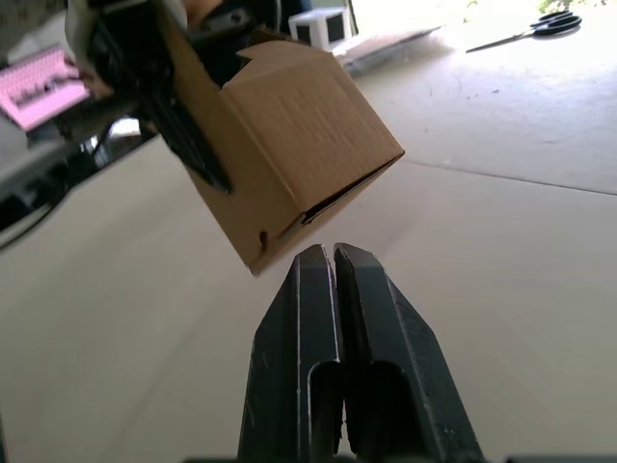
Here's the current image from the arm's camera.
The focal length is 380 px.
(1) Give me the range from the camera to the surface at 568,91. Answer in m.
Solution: Its depth is about 0.327 metres.
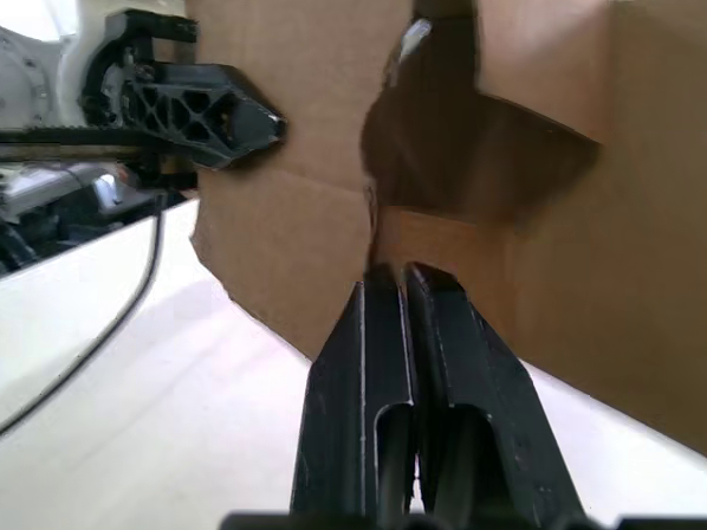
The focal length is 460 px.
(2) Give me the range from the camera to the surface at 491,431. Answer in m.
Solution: Its depth is about 0.059 metres.
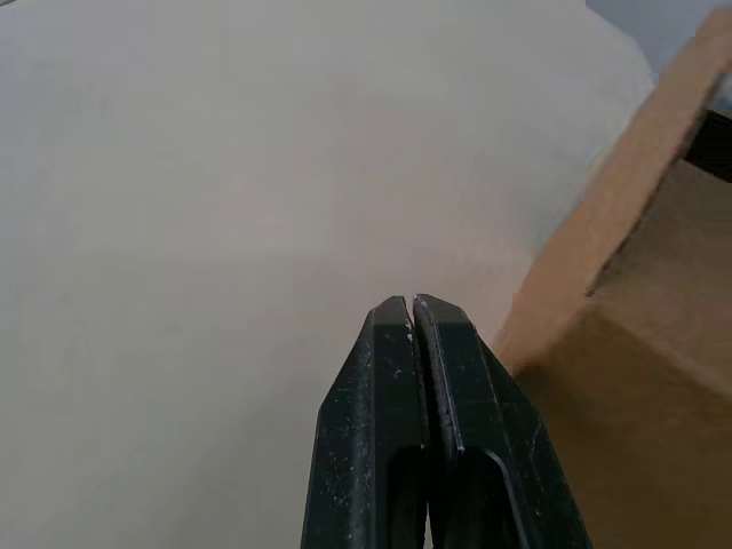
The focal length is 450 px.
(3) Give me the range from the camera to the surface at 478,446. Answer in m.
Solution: Its depth is about 0.057 metres.
